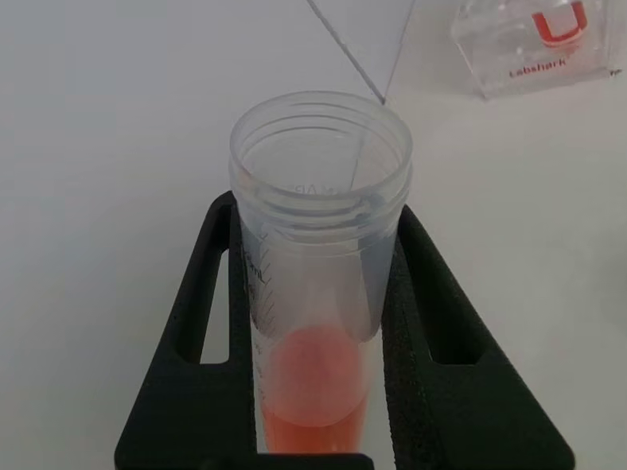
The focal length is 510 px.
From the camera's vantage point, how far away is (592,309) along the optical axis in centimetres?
30.4

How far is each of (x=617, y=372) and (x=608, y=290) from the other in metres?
0.046

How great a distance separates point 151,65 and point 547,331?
0.288 metres

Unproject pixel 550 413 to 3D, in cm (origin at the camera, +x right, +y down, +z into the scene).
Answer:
(12.6, 9.6, 29.1)

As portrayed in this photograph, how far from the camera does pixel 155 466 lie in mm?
63

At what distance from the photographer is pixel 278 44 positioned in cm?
37.9

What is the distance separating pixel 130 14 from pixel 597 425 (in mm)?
347

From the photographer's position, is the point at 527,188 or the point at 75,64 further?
the point at 527,188

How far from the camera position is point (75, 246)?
0.290 metres

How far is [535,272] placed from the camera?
0.334m

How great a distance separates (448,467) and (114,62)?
301 millimetres

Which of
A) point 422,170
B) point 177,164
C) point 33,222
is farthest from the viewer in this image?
point 422,170

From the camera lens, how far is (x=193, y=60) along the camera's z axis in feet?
1.095

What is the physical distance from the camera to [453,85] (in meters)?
0.441

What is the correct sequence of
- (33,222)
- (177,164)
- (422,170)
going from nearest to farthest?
1. (33,222)
2. (177,164)
3. (422,170)

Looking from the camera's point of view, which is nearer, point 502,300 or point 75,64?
point 75,64

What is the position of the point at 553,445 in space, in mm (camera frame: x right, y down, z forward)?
(30, 27, 68)

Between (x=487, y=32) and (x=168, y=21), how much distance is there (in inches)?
8.35

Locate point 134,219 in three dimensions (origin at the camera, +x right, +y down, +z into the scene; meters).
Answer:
(-0.112, -0.010, 0.311)

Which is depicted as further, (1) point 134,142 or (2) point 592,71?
(2) point 592,71

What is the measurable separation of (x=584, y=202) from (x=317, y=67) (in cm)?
21.3

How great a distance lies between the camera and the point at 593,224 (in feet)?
1.067

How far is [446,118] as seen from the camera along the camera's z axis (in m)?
0.430
